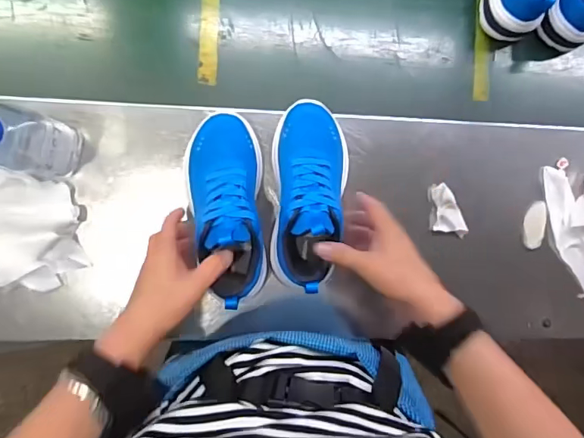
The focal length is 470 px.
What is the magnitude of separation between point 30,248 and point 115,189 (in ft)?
0.346

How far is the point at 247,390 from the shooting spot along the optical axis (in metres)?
0.393

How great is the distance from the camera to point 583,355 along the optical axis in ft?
5.561

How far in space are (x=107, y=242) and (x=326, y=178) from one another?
10.61 inches

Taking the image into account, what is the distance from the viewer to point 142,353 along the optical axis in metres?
0.389

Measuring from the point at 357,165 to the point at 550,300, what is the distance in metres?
0.311

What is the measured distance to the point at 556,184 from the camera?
0.558 meters

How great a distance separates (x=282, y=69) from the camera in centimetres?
56.9

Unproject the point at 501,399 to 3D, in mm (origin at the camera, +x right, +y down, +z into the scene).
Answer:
(169, 145, 376)

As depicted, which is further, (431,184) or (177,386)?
(431,184)

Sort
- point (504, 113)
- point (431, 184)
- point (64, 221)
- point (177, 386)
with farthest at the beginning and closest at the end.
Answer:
1. point (504, 113)
2. point (431, 184)
3. point (64, 221)
4. point (177, 386)

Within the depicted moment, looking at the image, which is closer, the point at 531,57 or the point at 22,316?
the point at 22,316

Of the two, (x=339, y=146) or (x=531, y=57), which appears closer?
(x=339, y=146)

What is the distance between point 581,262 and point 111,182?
58.0 cm

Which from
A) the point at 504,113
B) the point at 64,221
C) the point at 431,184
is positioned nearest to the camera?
the point at 64,221

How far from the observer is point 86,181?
0.535 metres

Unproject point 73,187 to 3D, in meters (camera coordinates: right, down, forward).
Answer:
(-0.239, -0.035, 0.523)

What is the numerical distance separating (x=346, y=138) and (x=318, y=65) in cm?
10.3

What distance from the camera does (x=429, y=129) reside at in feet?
1.803

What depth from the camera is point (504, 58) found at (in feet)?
2.047

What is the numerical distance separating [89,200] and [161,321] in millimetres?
211

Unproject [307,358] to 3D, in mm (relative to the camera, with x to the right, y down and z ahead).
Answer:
(15, 127, 432)

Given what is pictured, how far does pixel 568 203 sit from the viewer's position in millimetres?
571
